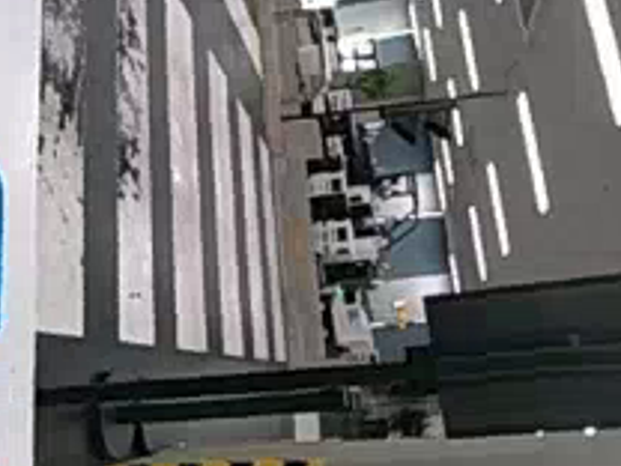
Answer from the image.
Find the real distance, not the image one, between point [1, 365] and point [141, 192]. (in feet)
8.4 feet

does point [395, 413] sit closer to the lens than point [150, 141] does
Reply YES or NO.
NO

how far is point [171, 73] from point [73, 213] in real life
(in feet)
5.5 feet

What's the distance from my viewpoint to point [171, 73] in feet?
12.2 feet

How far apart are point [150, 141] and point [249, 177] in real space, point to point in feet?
8.0 feet

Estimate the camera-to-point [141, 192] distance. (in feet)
9.9 feet

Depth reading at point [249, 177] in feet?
18.5 feet

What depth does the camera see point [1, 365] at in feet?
1.7 feet

